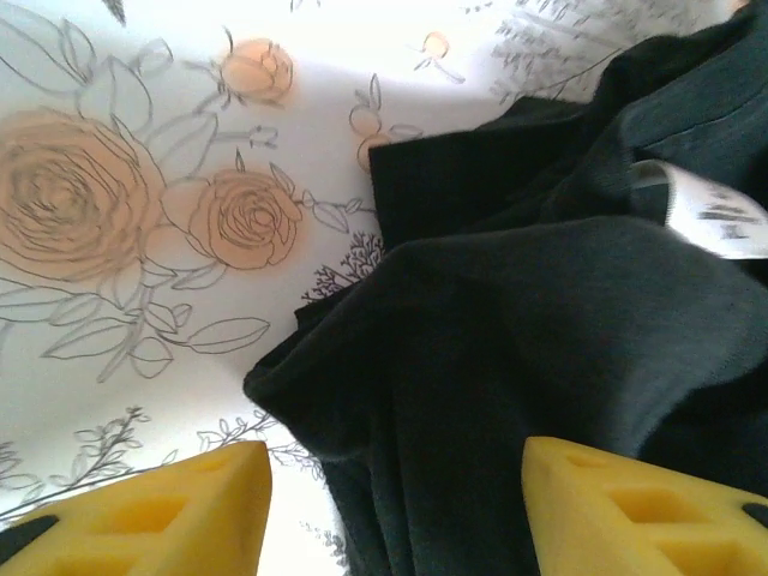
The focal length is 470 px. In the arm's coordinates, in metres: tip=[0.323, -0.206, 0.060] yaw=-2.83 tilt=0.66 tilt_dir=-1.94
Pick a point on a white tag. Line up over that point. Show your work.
White tag: pixel (708, 216)
Spot straight below the gripper: (357, 434)
Gap right in the image ≈ 0.073 m
Gap up in the image ≈ 0.051 m
Image right, in the arm's axes = (cos(yaw), sin(yaw)) = (cos(-2.83), sin(-2.83)) = (-0.952, -0.307)
Image up, in the arm's axes = (-sin(yaw), cos(yaw)) = (0.307, -0.952)
Move = gap right · image right + gap up · image up = 0.073 · (-0.952, -0.307) + 0.051 · (0.307, -0.952) = (-0.054, -0.071) m
Goal = tip + move = (0.323, -0.206) + (-0.054, -0.071) = (0.269, -0.277) m
Length of the move = √((-0.054)² + (-0.071)²) = 0.089 m
Lined up to begin with (within 0.02 m)? 0.089 ≥ 0.02, so no
